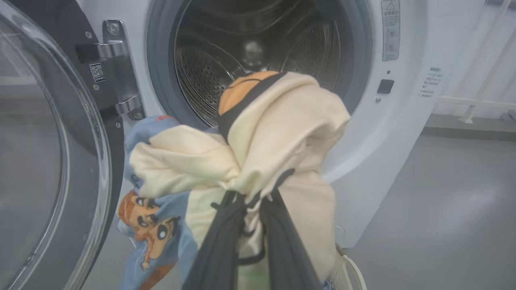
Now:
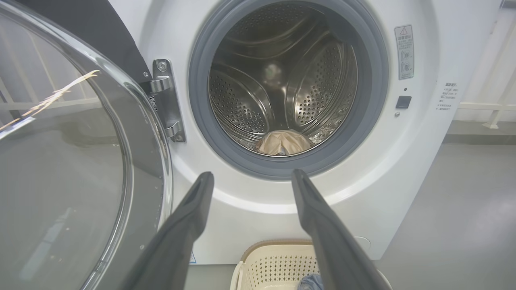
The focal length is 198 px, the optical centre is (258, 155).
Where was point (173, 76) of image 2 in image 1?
[127, 41]
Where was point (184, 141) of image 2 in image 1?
[143, 119]
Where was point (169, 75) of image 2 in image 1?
[122, 40]
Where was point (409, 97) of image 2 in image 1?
[392, 81]
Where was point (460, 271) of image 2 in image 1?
[429, 259]
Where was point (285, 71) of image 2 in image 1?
[267, 50]
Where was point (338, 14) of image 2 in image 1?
out of view
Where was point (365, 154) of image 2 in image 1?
[343, 141]
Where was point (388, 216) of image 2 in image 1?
[363, 205]
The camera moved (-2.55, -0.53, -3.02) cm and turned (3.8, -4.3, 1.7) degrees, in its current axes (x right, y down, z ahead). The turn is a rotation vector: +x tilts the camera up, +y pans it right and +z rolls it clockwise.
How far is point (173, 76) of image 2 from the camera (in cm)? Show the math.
Same point in image 1: (127, 41)
Lens distortion: too large to triangulate
Estimated depth ≈ 31.3 cm
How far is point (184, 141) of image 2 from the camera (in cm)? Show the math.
Same point in image 1: (143, 119)
Lens distortion: small
Corrected for the turn = (143, 119) rotated by (-3.8, 4.3, -1.7) degrees = (162, 137)
Disparity in x = 162 − 184 = -22 px
Pixels from centre = 162 − 258 = -96 px
Depth = (focal length × move right − pixels from centre × move ahead) ÷ disparity = (198 × (-2.55) − (-96) × (-3.02)) ÷ (-22) = (-504.9 − 289.92) ÷ (-22) = -794.82 ÷ (-22) = 36.1 cm
